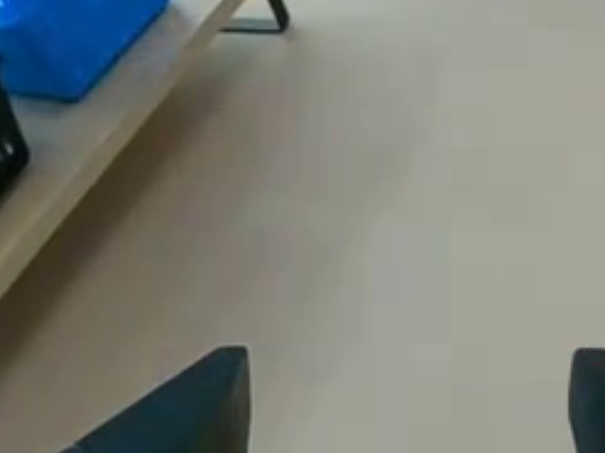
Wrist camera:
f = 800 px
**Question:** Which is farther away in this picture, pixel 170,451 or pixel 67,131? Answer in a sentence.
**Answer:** From the camera's viewpoint, the farther of pixel 170,451 and pixel 67,131 is pixel 67,131.

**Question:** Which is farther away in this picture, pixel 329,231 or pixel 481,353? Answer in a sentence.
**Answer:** From the camera's viewpoint, the farther of pixel 329,231 and pixel 481,353 is pixel 329,231.

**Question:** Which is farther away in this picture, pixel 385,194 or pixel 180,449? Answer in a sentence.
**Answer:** From the camera's viewpoint, the farther of pixel 385,194 and pixel 180,449 is pixel 385,194.

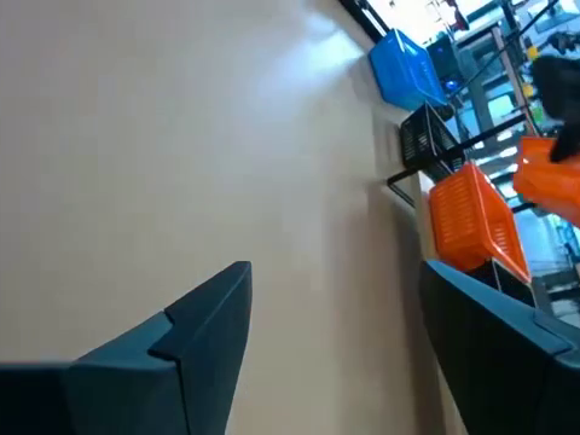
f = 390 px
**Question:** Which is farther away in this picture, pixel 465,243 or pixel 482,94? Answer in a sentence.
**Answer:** From the camera's viewpoint, the farther of pixel 465,243 and pixel 482,94 is pixel 482,94.

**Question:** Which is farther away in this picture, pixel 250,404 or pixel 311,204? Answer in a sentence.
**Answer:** From the camera's viewpoint, the farther of pixel 250,404 and pixel 311,204 is pixel 311,204.

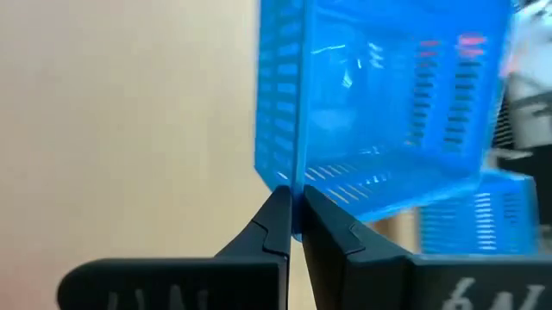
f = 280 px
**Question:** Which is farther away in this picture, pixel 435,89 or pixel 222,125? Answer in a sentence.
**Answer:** From the camera's viewpoint, the farther of pixel 435,89 and pixel 222,125 is pixel 222,125.

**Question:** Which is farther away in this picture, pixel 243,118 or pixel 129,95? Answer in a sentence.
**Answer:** From the camera's viewpoint, the farther of pixel 243,118 and pixel 129,95 is pixel 243,118.

